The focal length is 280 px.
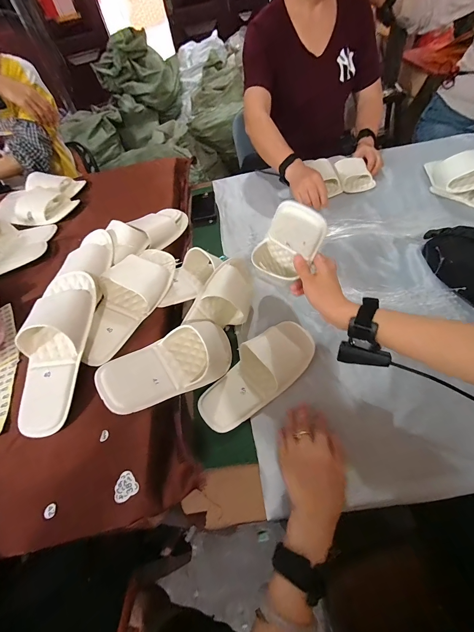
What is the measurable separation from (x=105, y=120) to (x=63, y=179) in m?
1.549

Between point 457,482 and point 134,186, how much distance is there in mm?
962

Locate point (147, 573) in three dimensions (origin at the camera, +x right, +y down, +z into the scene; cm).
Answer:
(-18.7, 53.6, 58.2)

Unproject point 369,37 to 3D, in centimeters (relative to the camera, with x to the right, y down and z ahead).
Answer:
(39.5, -83.1, 83.3)

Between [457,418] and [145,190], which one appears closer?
[457,418]

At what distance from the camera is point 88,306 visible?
41.7 centimetres

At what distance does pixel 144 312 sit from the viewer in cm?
46.5

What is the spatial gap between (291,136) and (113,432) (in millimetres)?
1077

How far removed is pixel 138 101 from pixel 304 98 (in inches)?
72.14

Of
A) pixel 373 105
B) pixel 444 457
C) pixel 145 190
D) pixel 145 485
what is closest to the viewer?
pixel 145 485

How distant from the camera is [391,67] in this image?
1.809m

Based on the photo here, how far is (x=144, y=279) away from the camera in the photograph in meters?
0.450

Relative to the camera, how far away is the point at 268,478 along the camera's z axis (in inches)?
15.28

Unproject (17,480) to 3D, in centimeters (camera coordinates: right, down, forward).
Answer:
(-26.1, 19.6, 33.3)

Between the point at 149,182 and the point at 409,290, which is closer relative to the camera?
the point at 409,290

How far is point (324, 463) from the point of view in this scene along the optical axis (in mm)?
347

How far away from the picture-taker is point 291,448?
14.52 inches

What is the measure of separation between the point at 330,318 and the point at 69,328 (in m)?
0.364

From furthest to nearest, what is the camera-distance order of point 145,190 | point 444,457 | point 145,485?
point 145,190, point 444,457, point 145,485

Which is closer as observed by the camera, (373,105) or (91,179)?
(91,179)

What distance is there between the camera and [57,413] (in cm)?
36.7

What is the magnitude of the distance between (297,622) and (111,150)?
2634mm

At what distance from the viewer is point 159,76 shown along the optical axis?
214.4 cm
